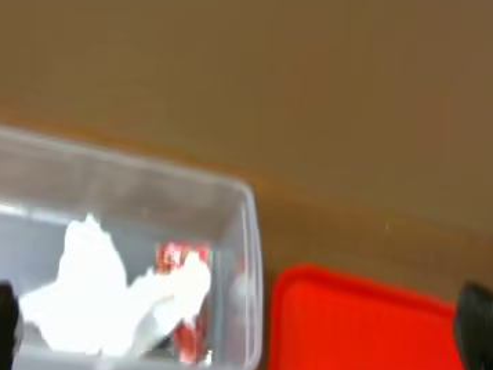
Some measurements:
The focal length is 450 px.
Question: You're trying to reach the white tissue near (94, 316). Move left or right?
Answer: Left

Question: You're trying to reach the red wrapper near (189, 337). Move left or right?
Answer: Left

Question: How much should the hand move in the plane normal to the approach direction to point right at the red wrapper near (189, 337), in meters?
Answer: 0.043 m to the left, 0.239 m down

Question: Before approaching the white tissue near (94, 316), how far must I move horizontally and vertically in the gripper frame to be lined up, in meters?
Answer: 0.118 m to the left, 0.209 m down

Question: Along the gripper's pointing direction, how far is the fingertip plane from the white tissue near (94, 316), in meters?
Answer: 0.192 m

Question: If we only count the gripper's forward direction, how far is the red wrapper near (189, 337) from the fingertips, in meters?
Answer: 0.198 m

